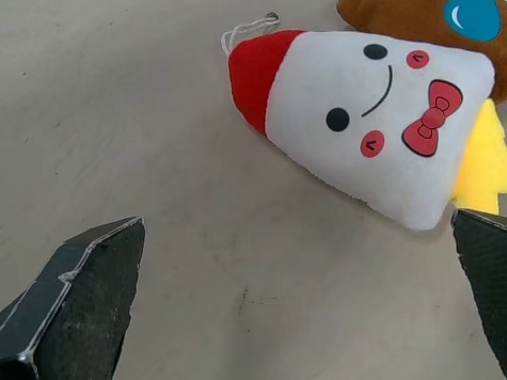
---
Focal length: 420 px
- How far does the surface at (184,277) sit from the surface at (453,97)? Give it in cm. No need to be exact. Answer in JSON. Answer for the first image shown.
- {"answer_cm": 12}
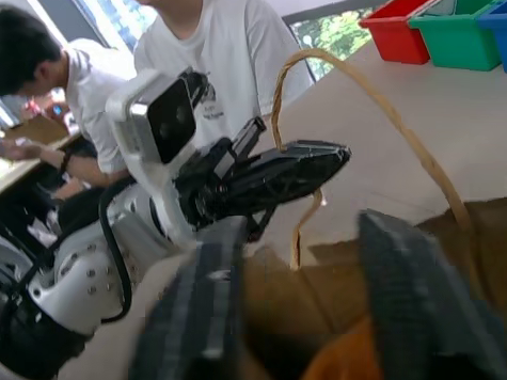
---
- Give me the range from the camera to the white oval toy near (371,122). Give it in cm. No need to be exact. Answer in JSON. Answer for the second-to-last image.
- {"answer_cm": 15}
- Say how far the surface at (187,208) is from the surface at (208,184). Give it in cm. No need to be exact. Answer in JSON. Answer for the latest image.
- {"answer_cm": 2}
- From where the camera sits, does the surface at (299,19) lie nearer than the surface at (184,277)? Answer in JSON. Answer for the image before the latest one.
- {"answer": false}
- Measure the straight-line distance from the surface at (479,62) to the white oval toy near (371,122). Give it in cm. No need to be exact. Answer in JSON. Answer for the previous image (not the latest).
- {"answer_cm": 5}
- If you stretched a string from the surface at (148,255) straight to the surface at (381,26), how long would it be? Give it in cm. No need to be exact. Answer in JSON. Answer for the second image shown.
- {"answer_cm": 57}
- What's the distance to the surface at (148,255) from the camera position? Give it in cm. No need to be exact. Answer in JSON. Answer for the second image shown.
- {"answer_cm": 29}
